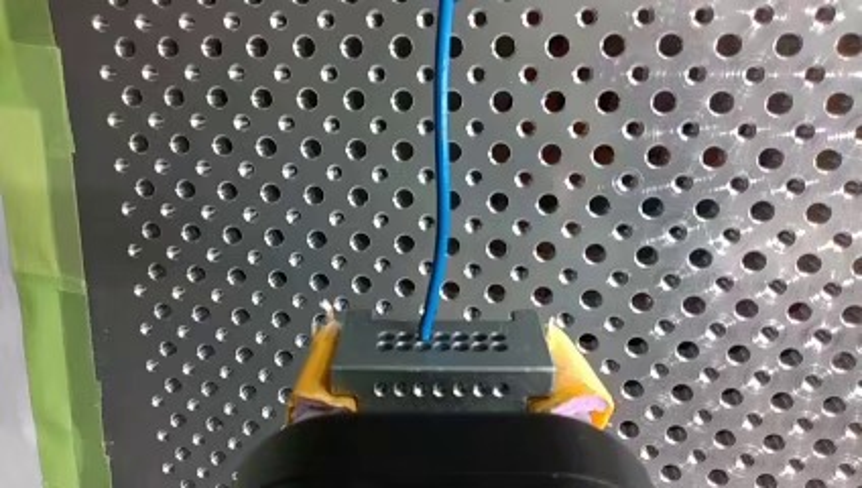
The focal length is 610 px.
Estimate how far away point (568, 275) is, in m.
0.261
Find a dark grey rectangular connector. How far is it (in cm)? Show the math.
Location: (482, 367)
Opposite edges: (334, 361), (551, 361)
Span in the image = 551 - 334 = 217 px
True span ≈ 4.0 cm
Distance = focal length · true span / span in the image = 610 · 4.0 / 217 = 11.2 cm
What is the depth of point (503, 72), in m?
0.237
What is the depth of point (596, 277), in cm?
25.5
